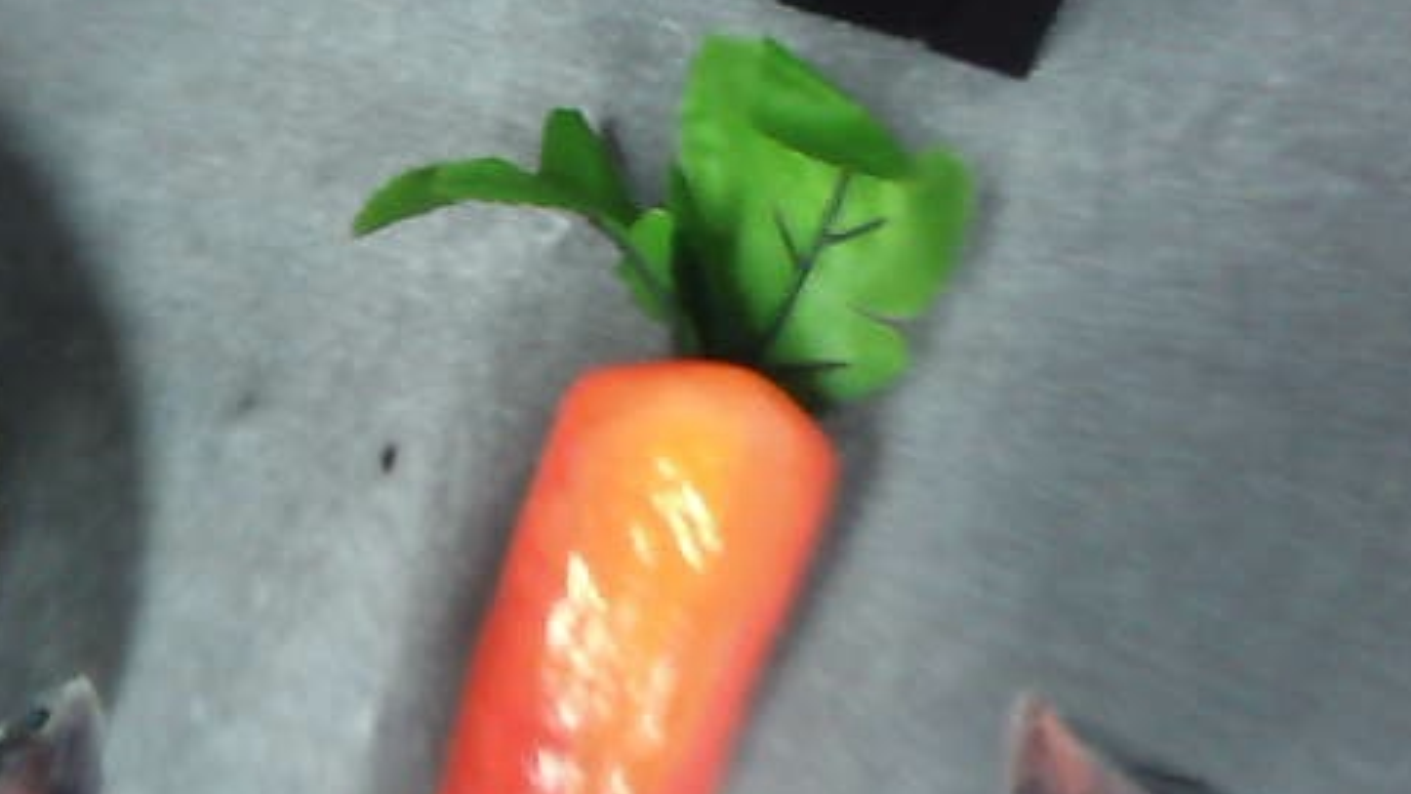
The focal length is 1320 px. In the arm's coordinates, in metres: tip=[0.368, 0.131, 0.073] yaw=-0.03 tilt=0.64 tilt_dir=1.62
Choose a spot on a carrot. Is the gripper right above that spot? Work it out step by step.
Carrot: at (616, 660)
Going straight down, the gripper lands at: (573, 748)
Gap right in the image ≈ 0.005 m
Gap up in the image ≈ 0.010 m
Image right, in the arm's axes = (cos(yaw), sin(yaw)) = (cos(-0.03), sin(-0.03)) = (1.000, -0.030)
Image up, in the arm's axes = (-sin(yaw), cos(yaw)) = (0.030, 1.000)
Move = gap right × image right + gap up × image up = 0.005 × (1.000, -0.030) + 0.010 × (0.030, 1.000) = (0.005, 0.010) m
New position = tip + move = (0.368, 0.131) + (0.005, 0.010) = (0.373, 0.141) m
Length of the move = √(0.005² + 0.010²) = 0.011 m
Lined up (within 0.02 m)? 0.011 < 0.02, so yes
